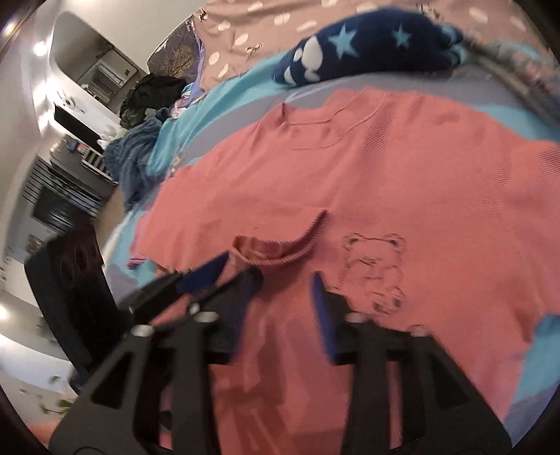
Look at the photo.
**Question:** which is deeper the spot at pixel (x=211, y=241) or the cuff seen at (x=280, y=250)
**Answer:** spot at pixel (x=211, y=241)

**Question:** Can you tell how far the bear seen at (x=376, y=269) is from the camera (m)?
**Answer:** 0.121

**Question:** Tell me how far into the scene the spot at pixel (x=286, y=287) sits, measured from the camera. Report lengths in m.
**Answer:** 0.148

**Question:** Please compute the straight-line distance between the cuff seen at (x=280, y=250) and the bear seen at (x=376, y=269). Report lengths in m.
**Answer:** 0.066

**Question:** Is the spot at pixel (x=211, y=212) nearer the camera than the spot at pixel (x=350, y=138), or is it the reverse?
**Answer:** spot at pixel (x=350, y=138)

